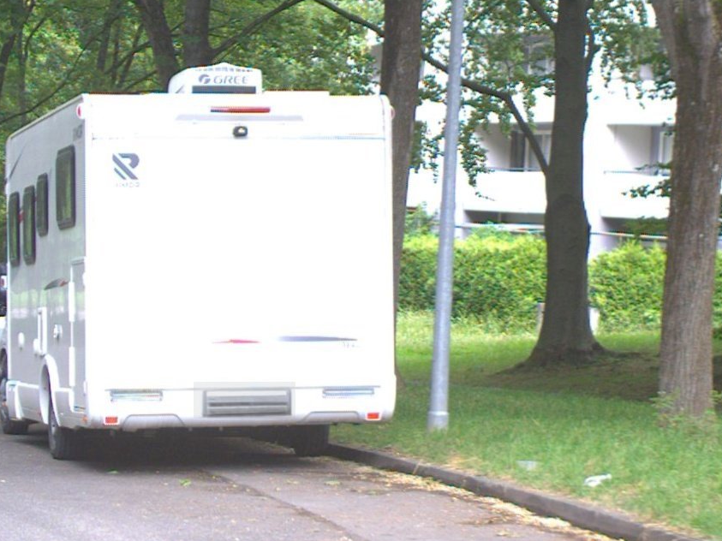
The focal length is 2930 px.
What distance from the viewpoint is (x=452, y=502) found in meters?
18.9

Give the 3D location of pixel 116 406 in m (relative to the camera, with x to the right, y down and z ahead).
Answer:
(-1.75, 0.97, 21.04)

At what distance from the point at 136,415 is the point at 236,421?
75 centimetres

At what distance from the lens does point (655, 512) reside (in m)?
16.7

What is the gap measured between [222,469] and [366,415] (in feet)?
4.45

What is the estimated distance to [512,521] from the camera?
1767 cm

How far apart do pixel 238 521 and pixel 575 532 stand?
2080mm

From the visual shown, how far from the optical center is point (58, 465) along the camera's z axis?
73.7ft

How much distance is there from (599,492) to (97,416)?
556 cm

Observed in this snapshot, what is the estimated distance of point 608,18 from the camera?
44.5 meters

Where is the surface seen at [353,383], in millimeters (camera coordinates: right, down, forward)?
(-59, 823, 21459)

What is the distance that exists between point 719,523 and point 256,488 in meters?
5.20

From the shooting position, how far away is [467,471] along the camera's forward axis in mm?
20210

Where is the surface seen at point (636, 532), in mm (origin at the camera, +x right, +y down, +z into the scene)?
(1526, 1444, 16336)

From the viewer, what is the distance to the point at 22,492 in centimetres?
1957

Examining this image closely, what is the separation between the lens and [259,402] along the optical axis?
70.0 feet

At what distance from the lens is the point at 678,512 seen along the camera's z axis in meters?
16.1
